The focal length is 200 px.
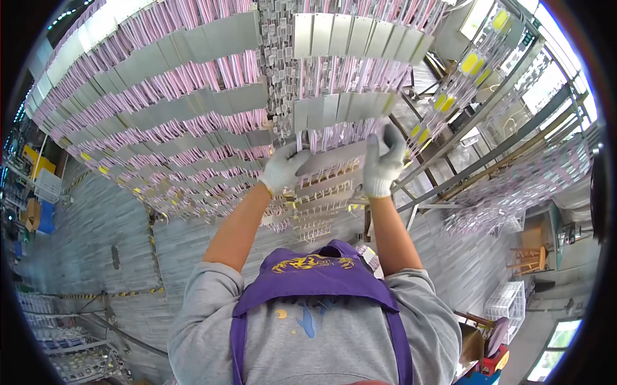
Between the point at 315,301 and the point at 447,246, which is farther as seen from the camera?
the point at 447,246

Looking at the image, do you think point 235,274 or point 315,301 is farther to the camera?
point 235,274

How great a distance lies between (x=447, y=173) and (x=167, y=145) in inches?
87.33

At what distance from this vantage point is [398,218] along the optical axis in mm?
383

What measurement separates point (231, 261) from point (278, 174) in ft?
0.67

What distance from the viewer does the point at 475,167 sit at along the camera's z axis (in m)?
0.66

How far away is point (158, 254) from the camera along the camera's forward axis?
4.060 ft

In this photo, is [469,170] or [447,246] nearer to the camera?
[469,170]

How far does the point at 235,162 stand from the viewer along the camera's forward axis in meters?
0.66

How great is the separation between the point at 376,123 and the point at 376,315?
1.451 ft

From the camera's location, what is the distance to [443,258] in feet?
4.52

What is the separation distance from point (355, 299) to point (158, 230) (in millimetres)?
1636

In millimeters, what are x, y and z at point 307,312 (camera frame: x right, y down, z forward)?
(3, 154, 226)

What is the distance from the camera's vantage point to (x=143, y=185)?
31.44 inches

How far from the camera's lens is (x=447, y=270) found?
1.36m

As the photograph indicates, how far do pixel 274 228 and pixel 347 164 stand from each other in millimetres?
956

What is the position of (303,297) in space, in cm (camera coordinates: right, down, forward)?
(-0.2, 14.4, 25.0)

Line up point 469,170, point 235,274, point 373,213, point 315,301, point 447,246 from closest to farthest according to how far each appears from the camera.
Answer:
point 315,301, point 235,274, point 373,213, point 469,170, point 447,246

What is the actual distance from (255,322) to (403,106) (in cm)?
231.3

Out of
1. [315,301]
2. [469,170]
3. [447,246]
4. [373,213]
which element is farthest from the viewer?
[447,246]

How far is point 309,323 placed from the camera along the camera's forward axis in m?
0.21

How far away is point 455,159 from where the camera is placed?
176.4 centimetres

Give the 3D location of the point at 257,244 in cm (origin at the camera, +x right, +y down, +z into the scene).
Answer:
(-36.0, 37.5, 144.3)
